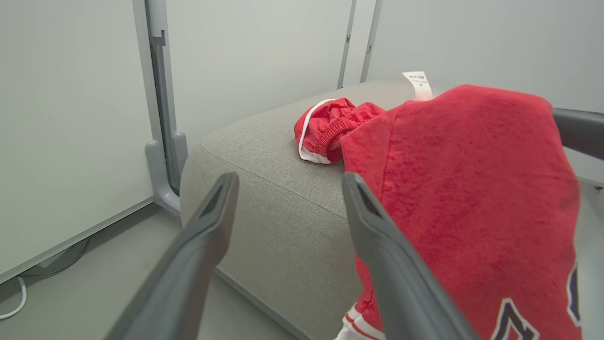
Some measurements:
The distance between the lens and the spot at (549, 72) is 99.8 cm.
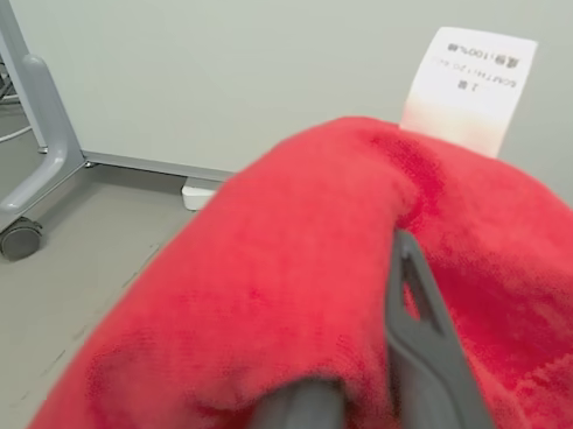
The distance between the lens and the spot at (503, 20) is 58.6 cm.
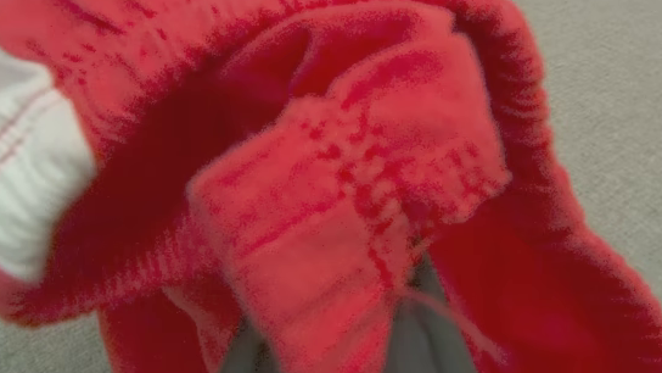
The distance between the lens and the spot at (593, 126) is 30.5 cm.
